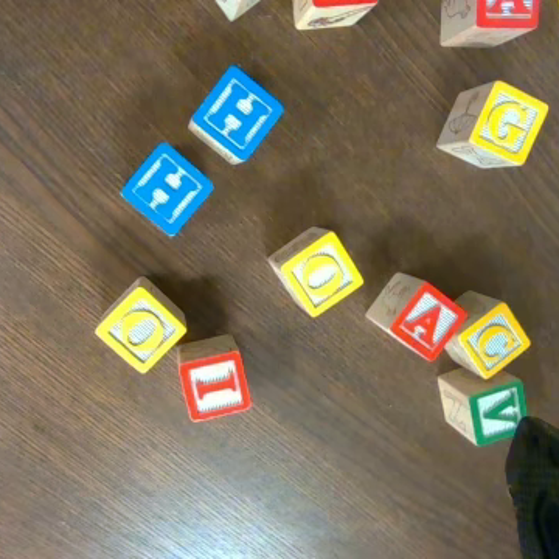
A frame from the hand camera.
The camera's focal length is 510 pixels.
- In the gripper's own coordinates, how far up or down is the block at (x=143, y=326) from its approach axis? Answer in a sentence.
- In gripper coordinates, the vertical correction needed to align with the block at (x=143, y=326) is 48 mm down.
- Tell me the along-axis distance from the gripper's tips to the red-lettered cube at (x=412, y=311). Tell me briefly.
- Approximately 141 mm.
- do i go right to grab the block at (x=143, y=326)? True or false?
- false
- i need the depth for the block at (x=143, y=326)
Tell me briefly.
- Looks like 230 mm.
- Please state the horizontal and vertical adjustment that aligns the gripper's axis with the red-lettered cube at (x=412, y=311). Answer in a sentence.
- It's 89 mm to the right and 48 mm down in the gripper's frame.
